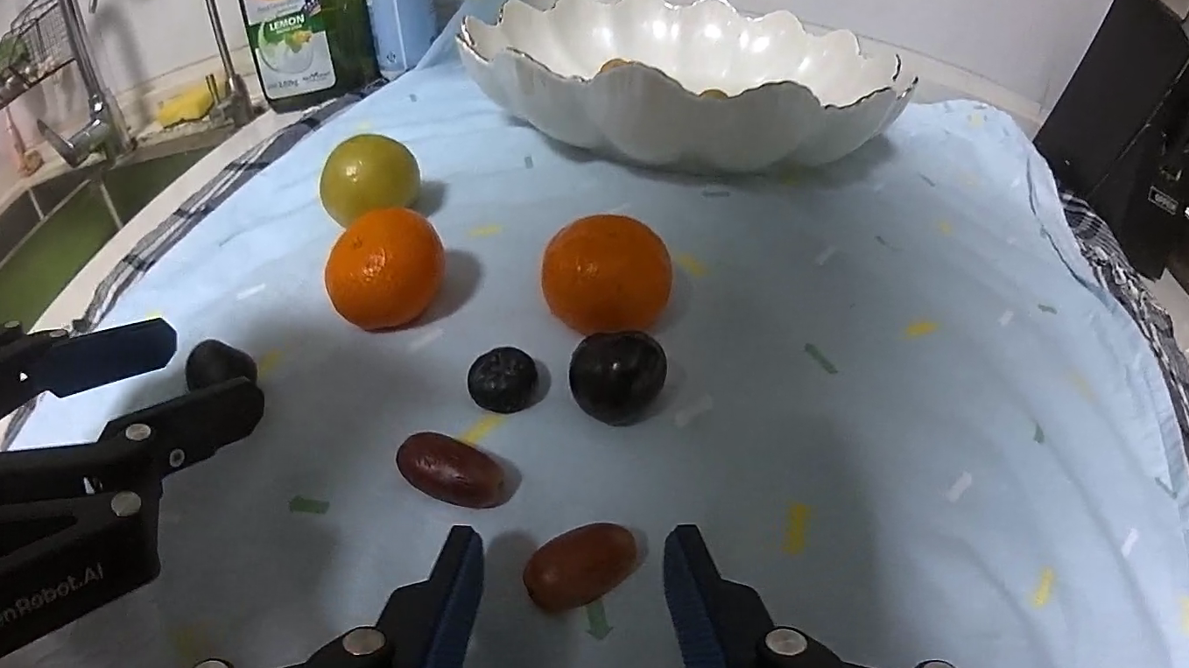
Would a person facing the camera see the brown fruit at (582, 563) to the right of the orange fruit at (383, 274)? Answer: No
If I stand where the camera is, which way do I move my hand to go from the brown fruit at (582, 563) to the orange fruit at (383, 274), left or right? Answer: Left
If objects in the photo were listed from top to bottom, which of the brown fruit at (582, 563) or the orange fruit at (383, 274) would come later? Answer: The brown fruit
